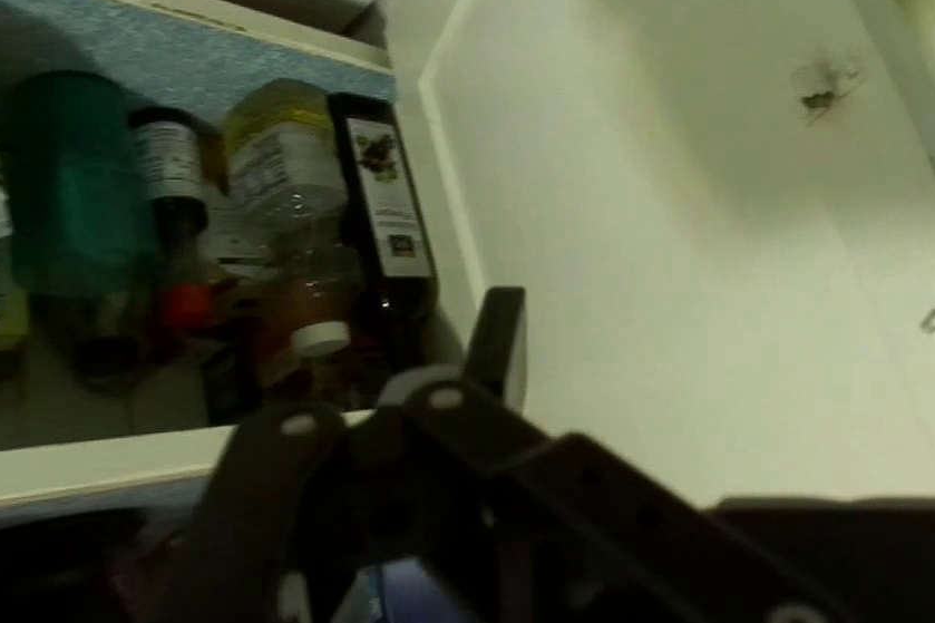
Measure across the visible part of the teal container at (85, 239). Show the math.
Actual size: about 16.3 cm
Opposite edges: (55, 73), (93, 298)
Apparent size = sqrt((93 - 55)^2 + (298 - 73)^2) = 228 px
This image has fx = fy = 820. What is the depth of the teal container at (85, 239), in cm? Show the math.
Depth = focal length * actual size / apparent size = 820 * 16.3 / 228 = 58.6 cm
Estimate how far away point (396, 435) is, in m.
0.113
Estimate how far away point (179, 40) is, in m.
0.584
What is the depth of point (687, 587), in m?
0.073
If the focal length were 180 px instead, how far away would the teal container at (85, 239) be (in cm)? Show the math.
Depth = focal length * actual size / apparent size = 180 * 16.3 / 228 = 12.9 cm
